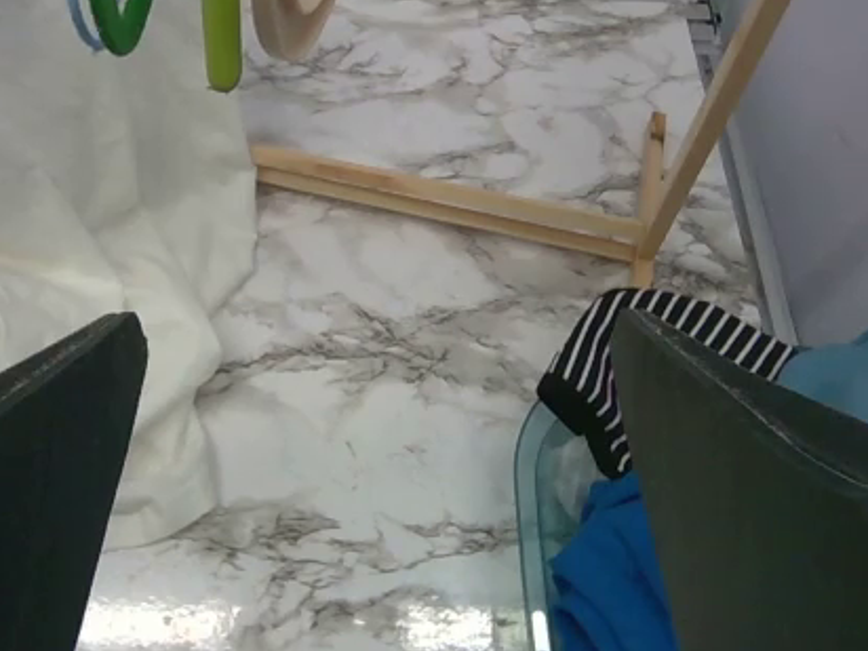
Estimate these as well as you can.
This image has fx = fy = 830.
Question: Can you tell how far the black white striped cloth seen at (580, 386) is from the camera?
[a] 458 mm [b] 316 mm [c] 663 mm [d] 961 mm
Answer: a

